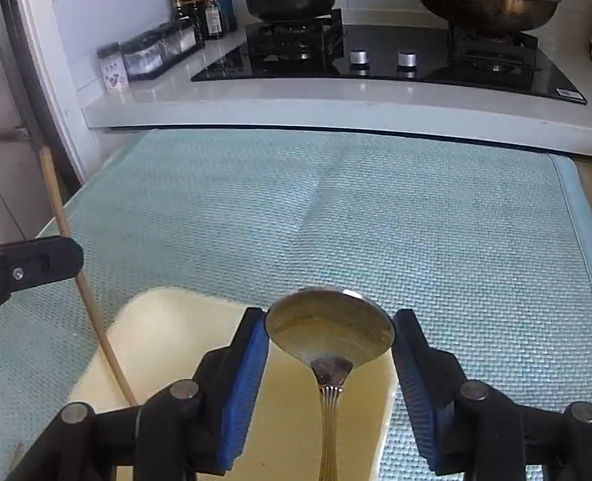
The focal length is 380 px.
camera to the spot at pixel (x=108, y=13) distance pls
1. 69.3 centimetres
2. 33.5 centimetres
1
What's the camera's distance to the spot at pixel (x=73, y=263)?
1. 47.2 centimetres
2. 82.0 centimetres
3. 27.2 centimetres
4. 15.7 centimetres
4
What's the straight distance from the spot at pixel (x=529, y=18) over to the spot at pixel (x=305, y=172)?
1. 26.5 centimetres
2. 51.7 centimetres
2
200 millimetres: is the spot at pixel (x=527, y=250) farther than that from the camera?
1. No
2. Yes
2
